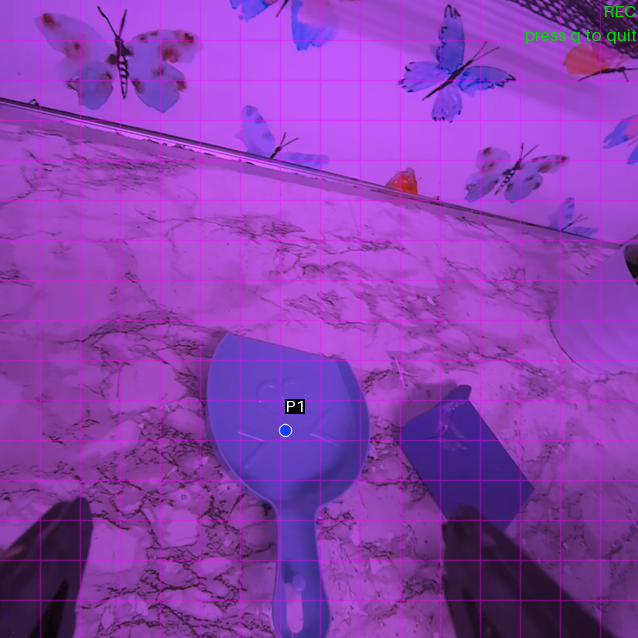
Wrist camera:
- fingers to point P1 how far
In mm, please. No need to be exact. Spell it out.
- two hundred fifty-eight millimetres
